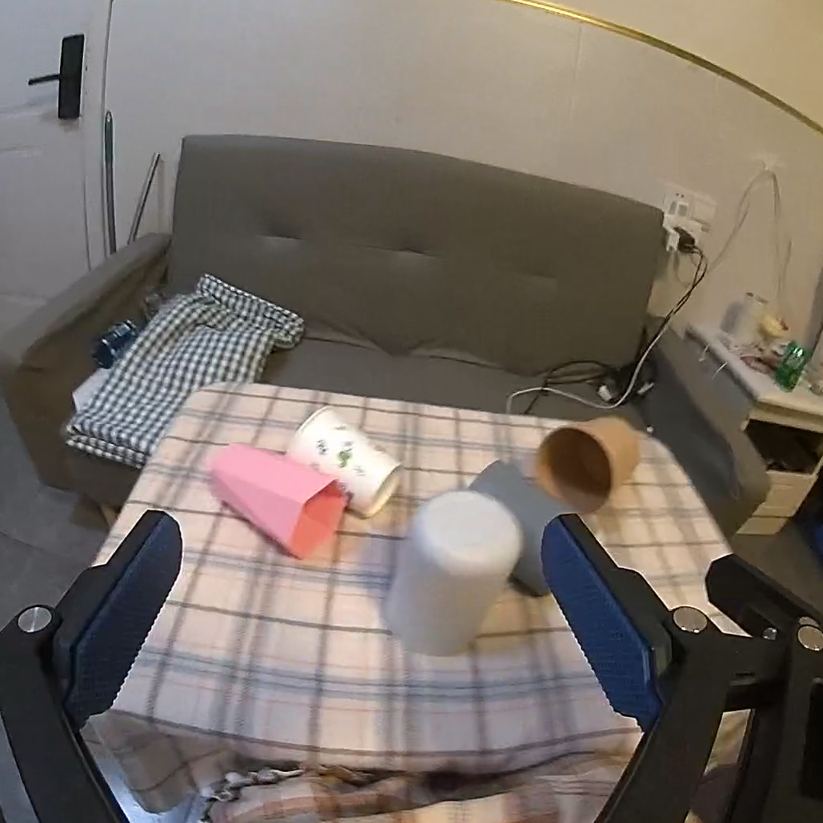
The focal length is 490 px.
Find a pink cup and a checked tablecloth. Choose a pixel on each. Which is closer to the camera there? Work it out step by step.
Pink cup: pixel (279, 496), depth ≈ 34.3 cm
Checked tablecloth: pixel (299, 636), depth ≈ 30.0 cm
Depths: 30.0 < 34.3
Closer to the camera: checked tablecloth
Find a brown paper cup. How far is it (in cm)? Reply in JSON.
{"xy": [591, 464], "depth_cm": 48.4}
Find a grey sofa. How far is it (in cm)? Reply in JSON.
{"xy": [419, 251], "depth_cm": 103.9}
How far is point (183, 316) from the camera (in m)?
0.96
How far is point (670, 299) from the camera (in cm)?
111.2
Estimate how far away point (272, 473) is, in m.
0.36
